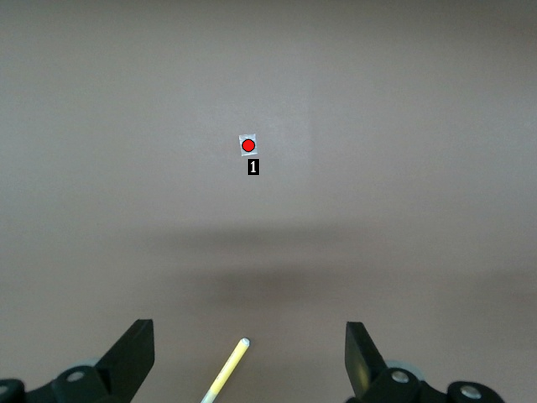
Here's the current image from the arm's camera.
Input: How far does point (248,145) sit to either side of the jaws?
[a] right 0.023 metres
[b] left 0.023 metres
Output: [b] left 0.023 metres
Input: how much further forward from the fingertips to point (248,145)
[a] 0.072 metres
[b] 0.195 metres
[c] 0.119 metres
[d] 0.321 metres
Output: [d] 0.321 metres
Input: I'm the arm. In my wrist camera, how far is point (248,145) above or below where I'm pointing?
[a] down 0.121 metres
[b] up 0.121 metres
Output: [b] up 0.121 metres
